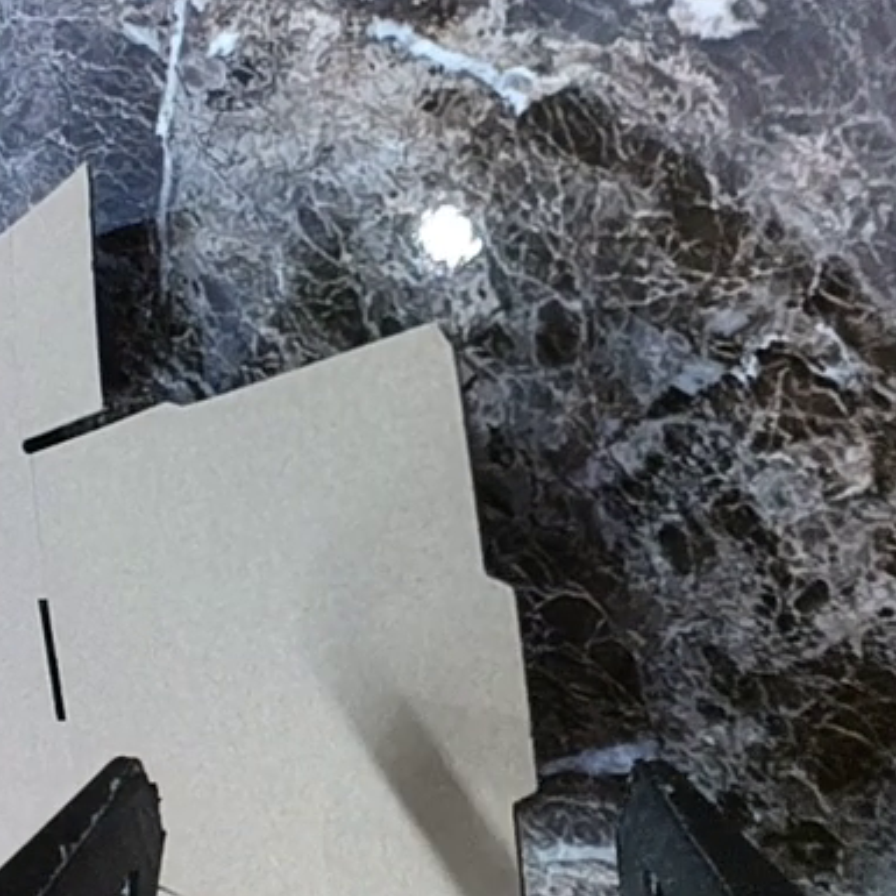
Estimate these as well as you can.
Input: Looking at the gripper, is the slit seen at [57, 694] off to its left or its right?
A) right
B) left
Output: B) left
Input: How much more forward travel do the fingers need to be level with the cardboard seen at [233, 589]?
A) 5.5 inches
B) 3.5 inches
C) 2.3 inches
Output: C) 2.3 inches
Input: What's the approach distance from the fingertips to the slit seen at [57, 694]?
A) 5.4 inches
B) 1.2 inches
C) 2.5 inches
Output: C) 2.5 inches
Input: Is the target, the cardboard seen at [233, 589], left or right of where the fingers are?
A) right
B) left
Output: B) left
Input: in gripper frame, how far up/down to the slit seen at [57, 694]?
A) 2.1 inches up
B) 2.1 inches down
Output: B) 2.1 inches down
